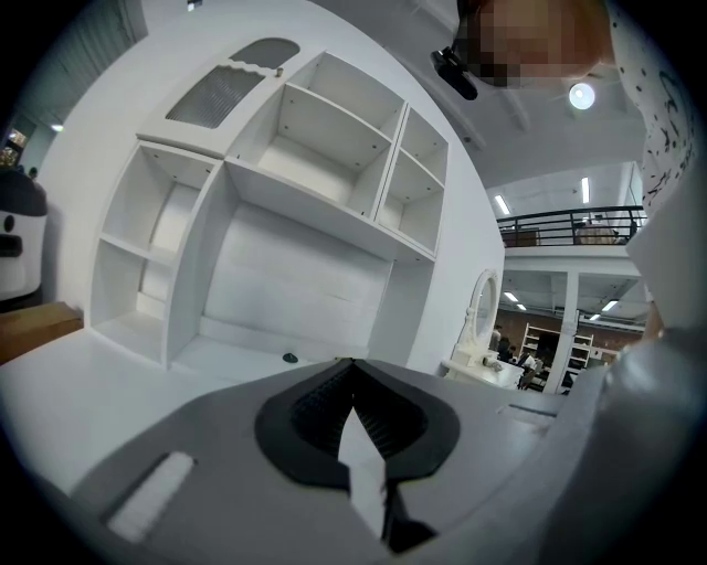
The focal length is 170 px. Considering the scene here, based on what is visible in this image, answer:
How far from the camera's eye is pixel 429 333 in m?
0.957

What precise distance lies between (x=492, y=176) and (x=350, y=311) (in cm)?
543.5

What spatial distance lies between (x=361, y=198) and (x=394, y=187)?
26.1 cm

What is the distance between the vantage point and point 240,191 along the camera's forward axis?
41.9 cm

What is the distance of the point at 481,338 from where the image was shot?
1376 mm

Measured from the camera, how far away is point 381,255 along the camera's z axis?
714mm

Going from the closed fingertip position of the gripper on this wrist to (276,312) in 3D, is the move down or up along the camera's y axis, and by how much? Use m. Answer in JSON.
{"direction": "down", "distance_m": 0.070}

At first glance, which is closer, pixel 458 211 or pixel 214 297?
pixel 214 297

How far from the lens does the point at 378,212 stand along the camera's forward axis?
17.57 inches

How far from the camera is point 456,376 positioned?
95.6 centimetres

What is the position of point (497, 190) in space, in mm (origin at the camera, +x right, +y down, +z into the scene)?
(3959, -2446, 3383)

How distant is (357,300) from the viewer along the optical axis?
722mm

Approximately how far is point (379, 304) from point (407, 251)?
0.313 meters

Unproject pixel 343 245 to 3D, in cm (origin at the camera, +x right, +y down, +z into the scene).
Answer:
(-4.2, -14.0, 67.8)

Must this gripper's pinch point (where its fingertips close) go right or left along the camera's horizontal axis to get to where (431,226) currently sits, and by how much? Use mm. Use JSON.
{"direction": "right", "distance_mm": 300}

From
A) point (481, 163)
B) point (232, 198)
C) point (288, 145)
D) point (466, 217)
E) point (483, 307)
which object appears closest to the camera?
point (232, 198)

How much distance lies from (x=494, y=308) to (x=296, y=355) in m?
1.995

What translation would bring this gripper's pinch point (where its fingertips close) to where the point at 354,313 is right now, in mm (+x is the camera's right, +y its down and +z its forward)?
(-4, 98, 607)

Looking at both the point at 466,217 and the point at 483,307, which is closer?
the point at 466,217

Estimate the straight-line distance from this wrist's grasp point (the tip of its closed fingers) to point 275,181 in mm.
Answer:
401

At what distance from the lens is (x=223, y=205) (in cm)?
37.4

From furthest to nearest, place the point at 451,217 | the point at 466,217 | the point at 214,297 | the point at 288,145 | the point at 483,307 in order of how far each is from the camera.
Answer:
the point at 483,307
the point at 466,217
the point at 451,217
the point at 288,145
the point at 214,297

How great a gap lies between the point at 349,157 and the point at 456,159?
1105mm

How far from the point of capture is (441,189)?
59.2cm

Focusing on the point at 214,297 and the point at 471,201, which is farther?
the point at 471,201

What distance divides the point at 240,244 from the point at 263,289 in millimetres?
179

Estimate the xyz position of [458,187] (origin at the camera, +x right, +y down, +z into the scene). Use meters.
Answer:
(0.809, -0.707, 1.051)
